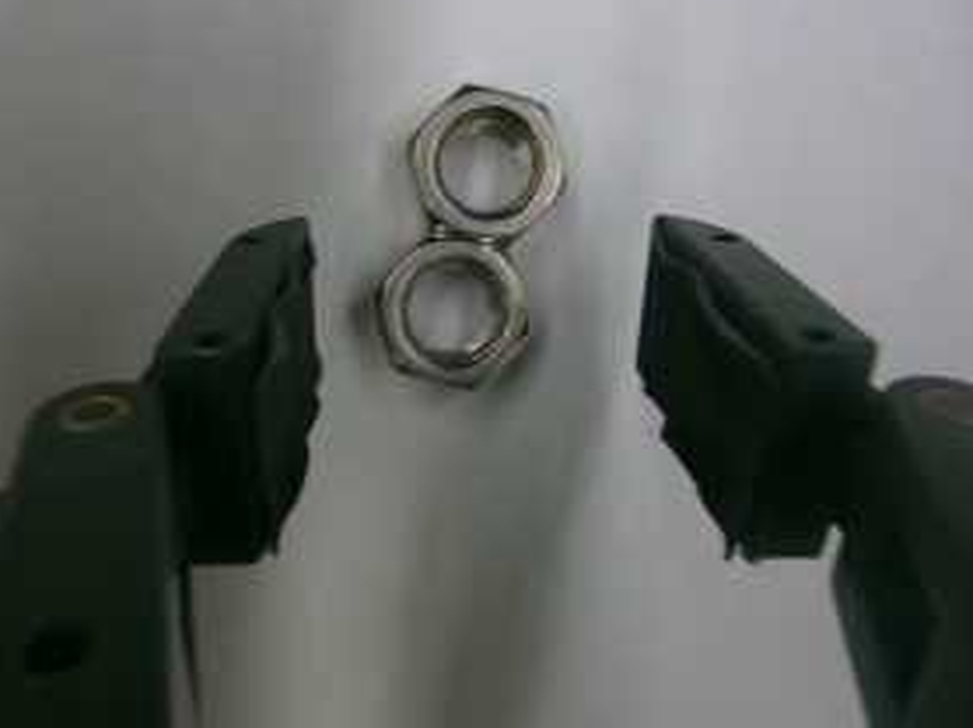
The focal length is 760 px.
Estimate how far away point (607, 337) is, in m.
0.123
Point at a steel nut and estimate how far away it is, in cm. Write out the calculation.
Location: (460, 369)
Opposite edges: (399, 367), (505, 261)
Span in the image = √((505 - 399)² + (367 - 261)²) = 150 px
Real span ≈ 2.2 cm
Distance = focal length · real span / span in the image = 760 · 2.2 / 150 = 11.1 cm
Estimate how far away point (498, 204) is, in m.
0.121
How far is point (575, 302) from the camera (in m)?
0.123
